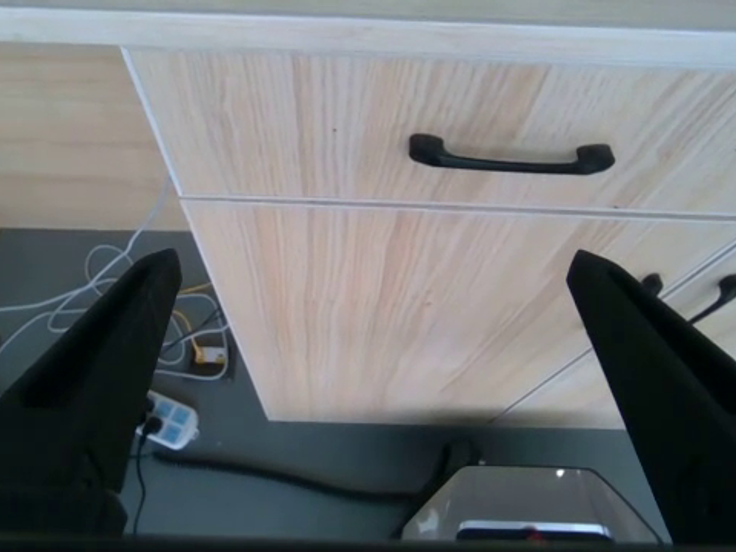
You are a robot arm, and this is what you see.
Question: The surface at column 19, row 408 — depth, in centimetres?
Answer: 7.4

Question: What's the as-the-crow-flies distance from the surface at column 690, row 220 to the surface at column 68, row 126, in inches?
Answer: 35.9

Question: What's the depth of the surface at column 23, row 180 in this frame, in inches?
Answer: 38.1

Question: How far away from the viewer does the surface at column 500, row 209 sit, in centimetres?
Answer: 38.1

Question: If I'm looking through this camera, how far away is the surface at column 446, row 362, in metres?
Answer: 0.668

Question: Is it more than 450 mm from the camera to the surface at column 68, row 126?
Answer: Yes.

